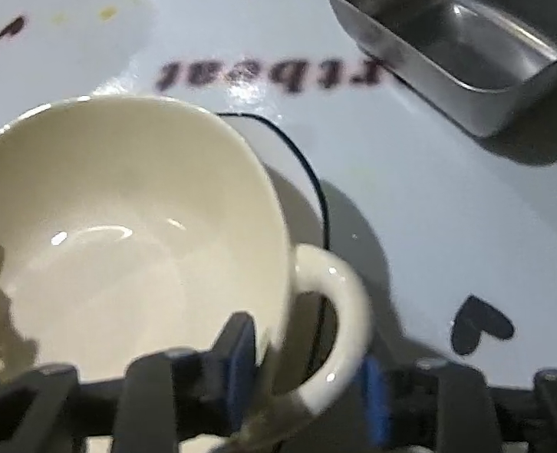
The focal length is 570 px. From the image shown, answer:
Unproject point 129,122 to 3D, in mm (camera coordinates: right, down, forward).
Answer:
(-58, -40, 214)

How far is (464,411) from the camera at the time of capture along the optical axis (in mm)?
78

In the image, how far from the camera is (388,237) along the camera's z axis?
23.9 cm

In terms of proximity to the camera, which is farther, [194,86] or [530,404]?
[194,86]

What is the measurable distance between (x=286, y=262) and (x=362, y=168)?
0.118 m

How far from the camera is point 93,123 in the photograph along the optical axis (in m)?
0.219

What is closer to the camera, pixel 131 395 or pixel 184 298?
pixel 131 395

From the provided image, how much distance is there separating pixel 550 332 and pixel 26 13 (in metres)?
0.457

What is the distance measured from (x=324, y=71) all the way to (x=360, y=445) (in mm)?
196

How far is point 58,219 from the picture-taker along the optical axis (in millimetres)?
233

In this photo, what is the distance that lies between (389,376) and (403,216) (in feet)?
0.497

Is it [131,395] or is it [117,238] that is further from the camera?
[117,238]

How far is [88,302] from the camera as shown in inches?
8.68

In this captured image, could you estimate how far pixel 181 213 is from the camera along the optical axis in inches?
8.58

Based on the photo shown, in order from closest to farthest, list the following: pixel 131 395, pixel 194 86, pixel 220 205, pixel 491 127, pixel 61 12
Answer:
1. pixel 131 395
2. pixel 220 205
3. pixel 491 127
4. pixel 194 86
5. pixel 61 12

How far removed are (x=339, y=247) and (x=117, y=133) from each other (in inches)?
4.07

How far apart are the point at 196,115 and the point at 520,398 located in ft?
0.476

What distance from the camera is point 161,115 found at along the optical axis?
0.206 metres

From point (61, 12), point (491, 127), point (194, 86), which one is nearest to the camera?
point (491, 127)

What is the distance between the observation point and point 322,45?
0.315 m

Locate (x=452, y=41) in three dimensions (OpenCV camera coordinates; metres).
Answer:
(0.095, -0.101, 0.294)

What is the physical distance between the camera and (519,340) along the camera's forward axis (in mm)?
200

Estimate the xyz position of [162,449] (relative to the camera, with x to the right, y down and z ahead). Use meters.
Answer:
(-0.015, 0.029, 0.069)
